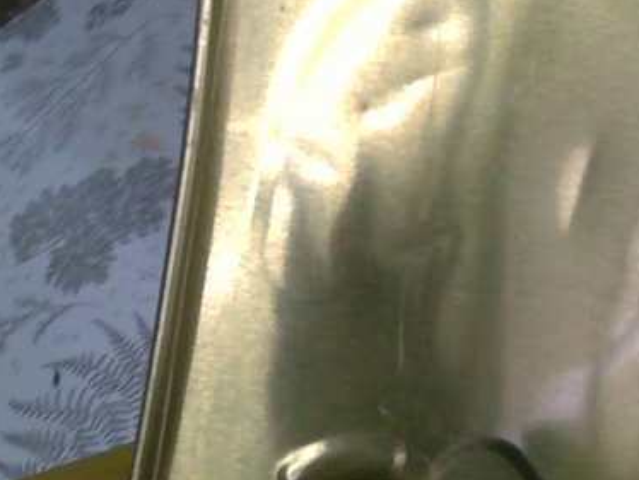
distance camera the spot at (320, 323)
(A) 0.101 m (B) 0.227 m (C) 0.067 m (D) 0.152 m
C
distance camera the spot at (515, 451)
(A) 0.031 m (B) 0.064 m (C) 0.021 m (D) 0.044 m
B
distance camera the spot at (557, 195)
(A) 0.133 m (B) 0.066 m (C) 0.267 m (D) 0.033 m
B
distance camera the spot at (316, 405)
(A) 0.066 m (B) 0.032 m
A
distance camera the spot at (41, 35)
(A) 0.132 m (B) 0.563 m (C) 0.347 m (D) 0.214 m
B
